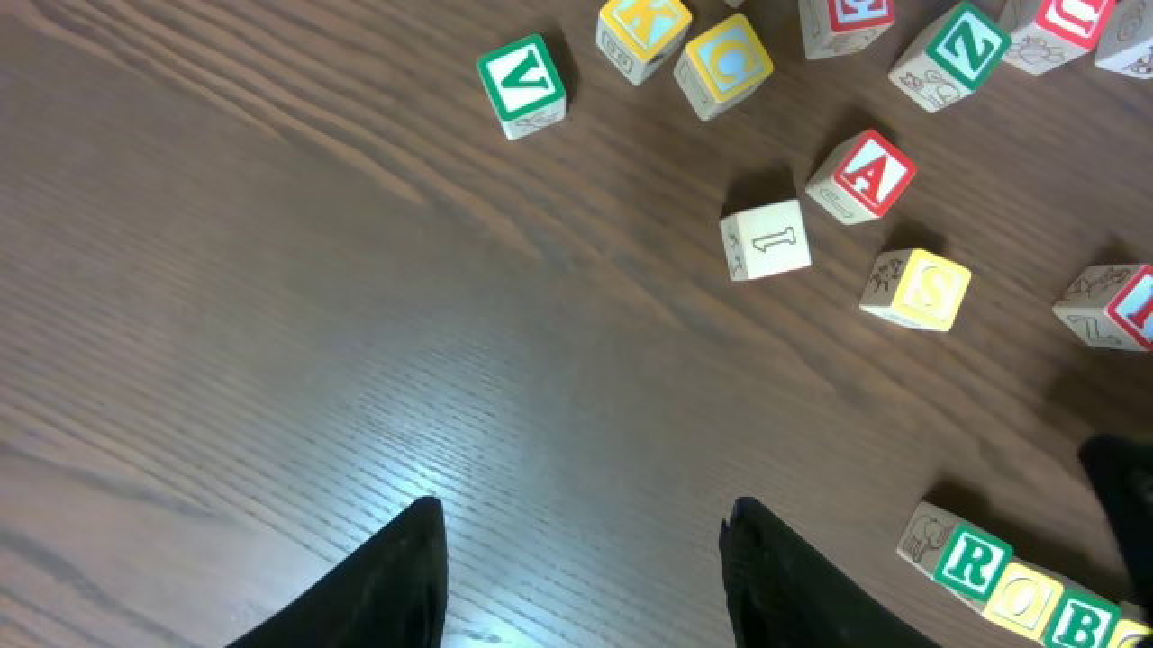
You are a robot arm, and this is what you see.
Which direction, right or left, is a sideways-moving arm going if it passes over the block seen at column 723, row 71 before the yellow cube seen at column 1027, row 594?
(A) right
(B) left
(A)
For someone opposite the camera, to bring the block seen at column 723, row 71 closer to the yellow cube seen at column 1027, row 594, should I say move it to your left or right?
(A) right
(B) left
(B)
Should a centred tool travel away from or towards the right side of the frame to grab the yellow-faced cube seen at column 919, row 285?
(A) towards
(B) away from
(A)
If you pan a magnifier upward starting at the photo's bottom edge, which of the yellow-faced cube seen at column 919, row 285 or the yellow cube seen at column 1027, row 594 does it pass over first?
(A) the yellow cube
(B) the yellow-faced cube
(A)
